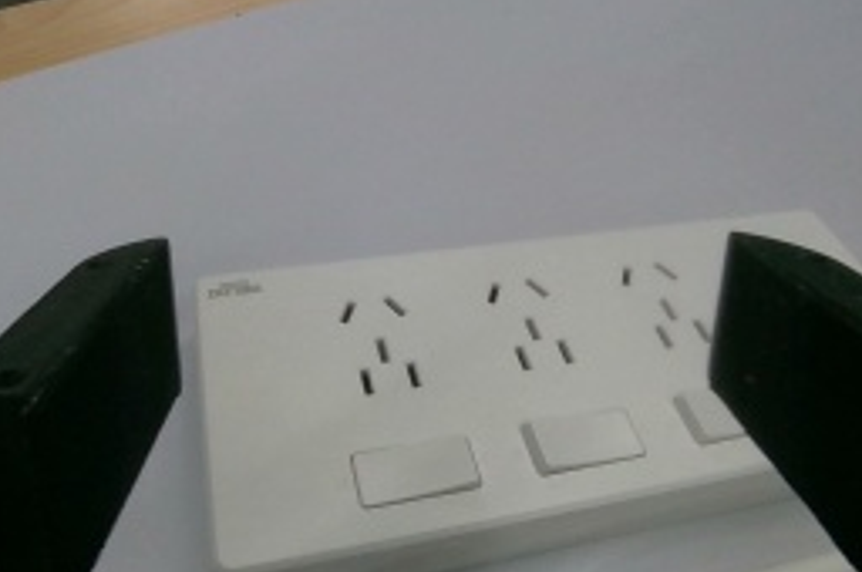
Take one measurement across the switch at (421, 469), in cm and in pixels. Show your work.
Actual span ≈ 2.8 cm
Opposite edges: (359, 481), (471, 461)
Apparent span = √((471 − 359)² + (481 − 461)²) = 114 px
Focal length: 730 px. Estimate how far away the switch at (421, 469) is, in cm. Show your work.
Distance from the camera = focal length × actual span / apparent span = 730 × 2.8 / 114 = 17.9 cm
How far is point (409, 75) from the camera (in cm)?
33.6
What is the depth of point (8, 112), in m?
0.29
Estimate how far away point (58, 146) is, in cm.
28.4
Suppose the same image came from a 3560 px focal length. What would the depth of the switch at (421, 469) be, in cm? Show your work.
Distance from the camera = focal length × actual span / apparent span = 3560 × 2.8 / 114 = 87.4 cm
